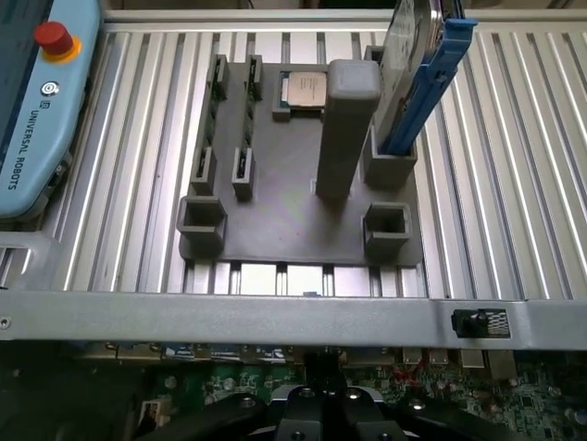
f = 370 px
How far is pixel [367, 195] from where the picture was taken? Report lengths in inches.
13.2 inches

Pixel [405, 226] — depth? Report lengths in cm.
28.4 centimetres

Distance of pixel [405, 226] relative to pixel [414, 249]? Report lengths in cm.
4.0 centimetres

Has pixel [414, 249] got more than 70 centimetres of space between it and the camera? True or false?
false

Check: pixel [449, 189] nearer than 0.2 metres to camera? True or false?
false

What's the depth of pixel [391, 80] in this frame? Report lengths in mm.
300 millimetres

